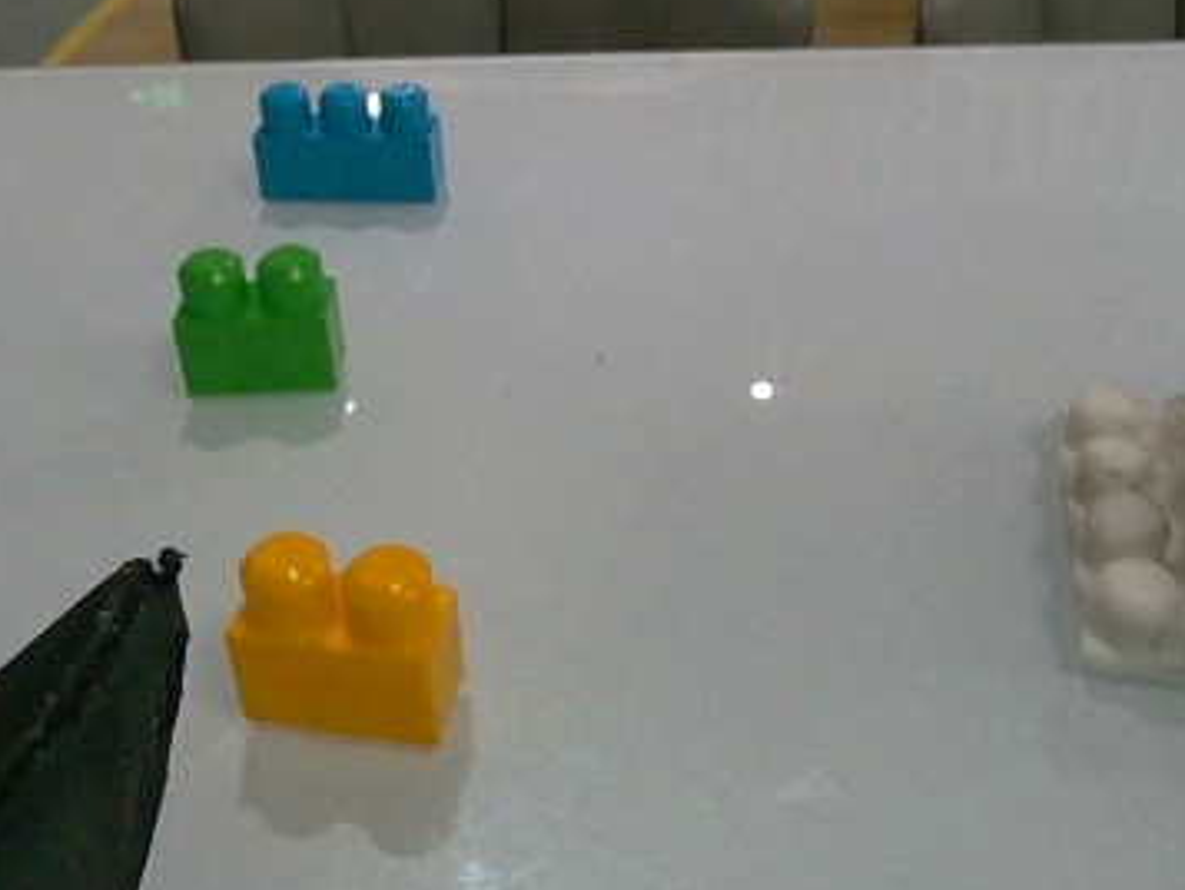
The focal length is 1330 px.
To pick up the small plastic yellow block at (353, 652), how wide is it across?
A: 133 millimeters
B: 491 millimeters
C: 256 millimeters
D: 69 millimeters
D: 69 millimeters
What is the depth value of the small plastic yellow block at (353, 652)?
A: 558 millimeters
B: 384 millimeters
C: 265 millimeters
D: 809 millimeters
B: 384 millimeters
